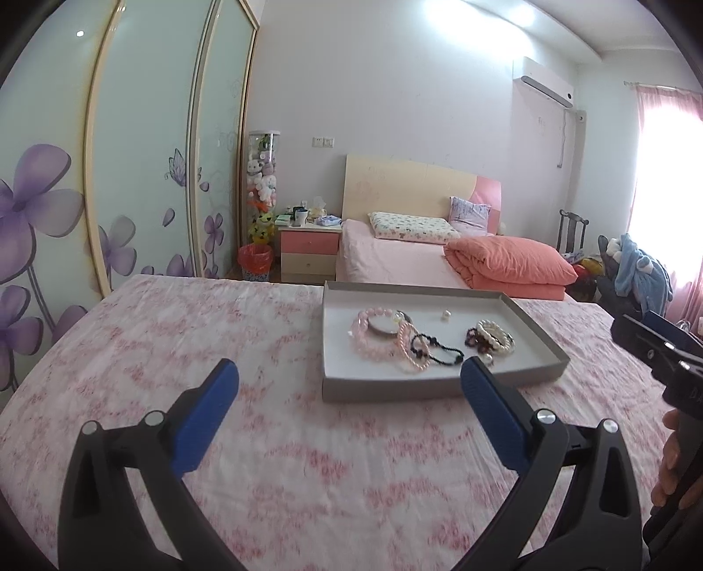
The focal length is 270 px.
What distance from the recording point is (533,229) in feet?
8.14

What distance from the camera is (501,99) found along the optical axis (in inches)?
73.17

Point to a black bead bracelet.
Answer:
[433, 348]

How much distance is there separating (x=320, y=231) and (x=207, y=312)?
1666mm

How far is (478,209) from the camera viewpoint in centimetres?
215.8

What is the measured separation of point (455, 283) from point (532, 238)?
6.515 feet

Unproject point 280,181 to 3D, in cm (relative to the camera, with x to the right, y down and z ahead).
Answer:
(-58.8, -89.4, 211.7)

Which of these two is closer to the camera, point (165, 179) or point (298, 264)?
point (165, 179)

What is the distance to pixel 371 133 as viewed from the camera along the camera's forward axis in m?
2.01

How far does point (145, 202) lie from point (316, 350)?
110.2 cm

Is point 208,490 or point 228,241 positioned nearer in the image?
point 208,490

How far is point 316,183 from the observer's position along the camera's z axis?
215.6cm

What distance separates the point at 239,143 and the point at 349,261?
1.42 m

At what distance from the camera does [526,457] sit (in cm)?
5.3

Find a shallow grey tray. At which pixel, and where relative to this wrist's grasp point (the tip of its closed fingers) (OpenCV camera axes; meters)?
(395, 388), offset (0.043, 0.062, 0.111)

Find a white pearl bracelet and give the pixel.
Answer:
(496,336)

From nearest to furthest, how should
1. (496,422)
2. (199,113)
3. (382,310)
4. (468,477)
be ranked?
(496,422)
(468,477)
(382,310)
(199,113)

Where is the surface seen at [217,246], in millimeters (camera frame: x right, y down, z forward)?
(-957, -292, 1772)

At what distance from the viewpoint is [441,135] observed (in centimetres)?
203.5

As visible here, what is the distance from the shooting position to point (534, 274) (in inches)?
46.05
